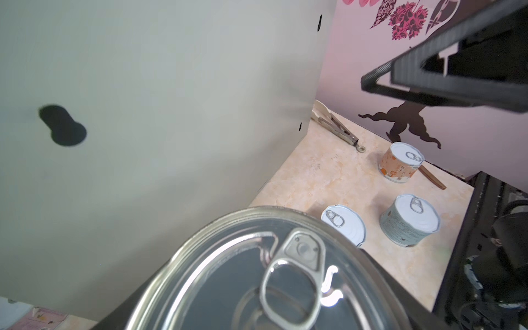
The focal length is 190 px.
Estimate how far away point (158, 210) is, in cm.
18.6
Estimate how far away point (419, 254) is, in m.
0.346
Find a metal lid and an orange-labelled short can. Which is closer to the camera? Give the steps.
Metal lid: pixel (209, 289), depth ≈ 7.6 cm
Orange-labelled short can: pixel (402, 159), depth ≈ 43.0 cm
Comparison: 7.6 < 43.0
Closer: metal lid
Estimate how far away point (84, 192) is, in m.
0.125
